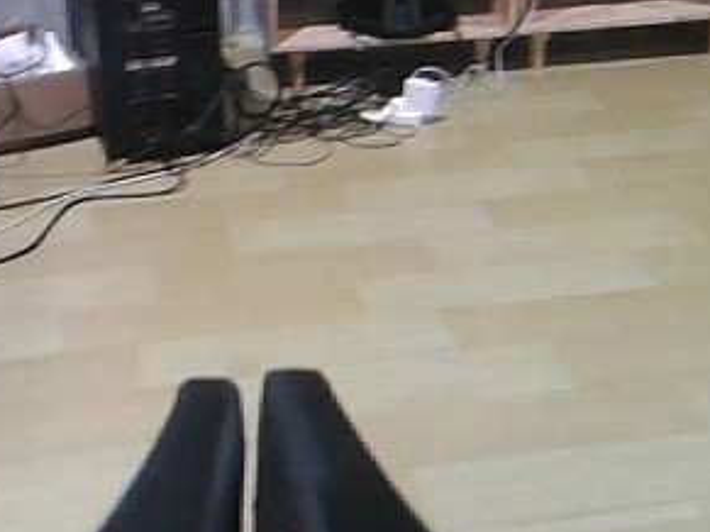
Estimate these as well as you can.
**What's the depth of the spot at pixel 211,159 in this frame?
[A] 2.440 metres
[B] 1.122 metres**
A

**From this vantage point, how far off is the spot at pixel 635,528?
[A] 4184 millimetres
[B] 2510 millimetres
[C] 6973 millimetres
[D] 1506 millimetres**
D

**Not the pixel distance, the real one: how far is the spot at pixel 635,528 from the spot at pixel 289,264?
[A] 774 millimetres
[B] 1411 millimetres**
A

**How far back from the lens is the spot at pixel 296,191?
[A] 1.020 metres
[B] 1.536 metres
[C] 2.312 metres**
C

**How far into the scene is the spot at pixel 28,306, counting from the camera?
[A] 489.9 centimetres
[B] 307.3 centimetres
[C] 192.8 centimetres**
C

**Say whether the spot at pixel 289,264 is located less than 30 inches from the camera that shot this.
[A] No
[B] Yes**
A

